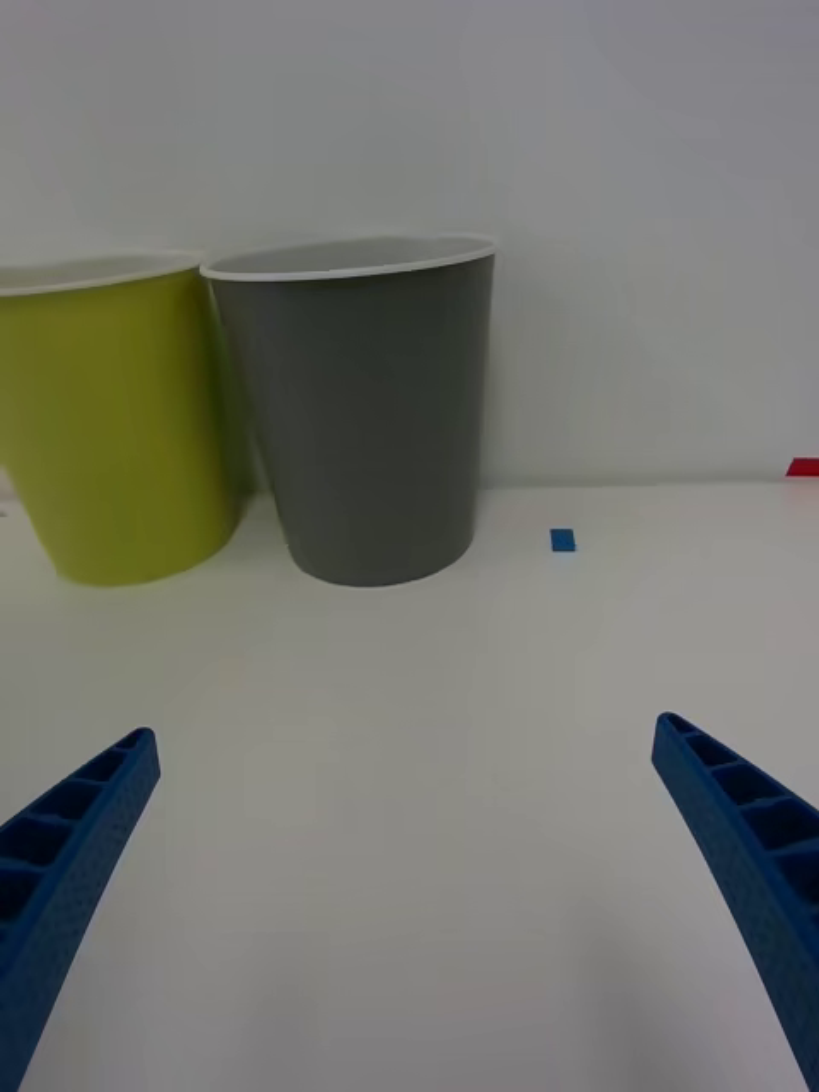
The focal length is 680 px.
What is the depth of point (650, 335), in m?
0.571
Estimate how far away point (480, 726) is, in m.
0.385
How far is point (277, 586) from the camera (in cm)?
52.7
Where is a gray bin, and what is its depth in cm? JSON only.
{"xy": [365, 396], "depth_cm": 42.9}
